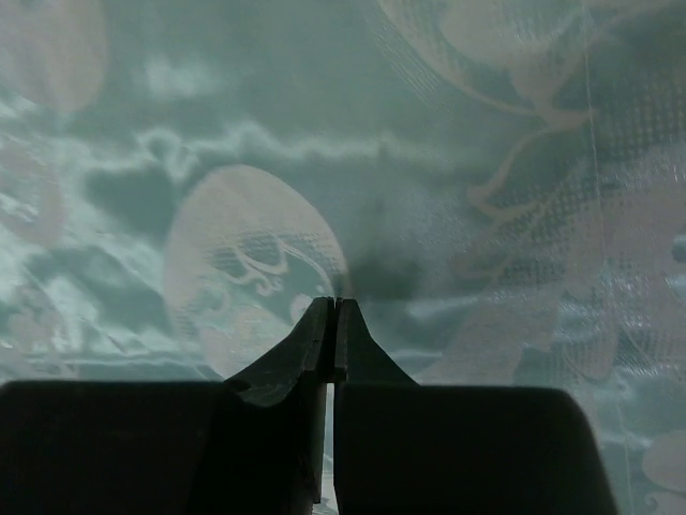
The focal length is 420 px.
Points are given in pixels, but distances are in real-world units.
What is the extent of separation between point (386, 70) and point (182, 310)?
5.46 inches

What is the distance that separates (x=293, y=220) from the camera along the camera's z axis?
0.520ft

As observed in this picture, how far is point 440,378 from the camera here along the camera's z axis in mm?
174

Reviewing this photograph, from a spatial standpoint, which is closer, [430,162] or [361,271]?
[430,162]

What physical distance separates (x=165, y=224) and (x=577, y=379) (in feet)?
0.565

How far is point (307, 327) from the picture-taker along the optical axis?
4.42 inches

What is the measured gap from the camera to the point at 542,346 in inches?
6.01

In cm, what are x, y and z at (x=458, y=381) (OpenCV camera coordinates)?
(4.3, 5.2, 17.2)

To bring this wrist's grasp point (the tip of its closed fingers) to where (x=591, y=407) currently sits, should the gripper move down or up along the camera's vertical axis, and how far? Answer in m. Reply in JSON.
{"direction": "down", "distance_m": 0.039}

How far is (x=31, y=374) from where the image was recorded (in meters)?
0.257

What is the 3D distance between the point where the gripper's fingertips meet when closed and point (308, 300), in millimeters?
28

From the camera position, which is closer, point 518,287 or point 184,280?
point 518,287

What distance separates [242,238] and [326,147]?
0.173ft

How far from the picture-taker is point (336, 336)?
0.370 feet

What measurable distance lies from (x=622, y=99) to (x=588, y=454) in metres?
0.116

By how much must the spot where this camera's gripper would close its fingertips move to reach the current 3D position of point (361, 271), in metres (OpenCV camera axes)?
(0.009, -0.012, 0.011)

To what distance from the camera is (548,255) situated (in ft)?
0.454

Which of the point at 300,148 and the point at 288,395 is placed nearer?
the point at 288,395

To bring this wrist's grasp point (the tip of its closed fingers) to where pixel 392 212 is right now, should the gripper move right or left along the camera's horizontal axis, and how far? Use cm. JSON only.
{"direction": "right", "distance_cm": 2.0}

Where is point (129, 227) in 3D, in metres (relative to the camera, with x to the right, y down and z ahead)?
(-0.096, -0.011, 0.179)

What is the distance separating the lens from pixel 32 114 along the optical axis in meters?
0.165

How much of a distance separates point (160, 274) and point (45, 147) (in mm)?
68

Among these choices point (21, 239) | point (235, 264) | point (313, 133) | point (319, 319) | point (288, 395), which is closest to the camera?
point (288, 395)

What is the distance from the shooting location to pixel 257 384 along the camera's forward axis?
7.5cm

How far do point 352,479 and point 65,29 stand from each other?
0.592 ft

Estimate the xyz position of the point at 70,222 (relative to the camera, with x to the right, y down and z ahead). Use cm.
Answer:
(-12.6, -1.4, 18.6)

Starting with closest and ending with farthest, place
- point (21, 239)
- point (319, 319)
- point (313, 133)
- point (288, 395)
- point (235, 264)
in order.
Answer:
1. point (288, 395)
2. point (319, 319)
3. point (313, 133)
4. point (235, 264)
5. point (21, 239)
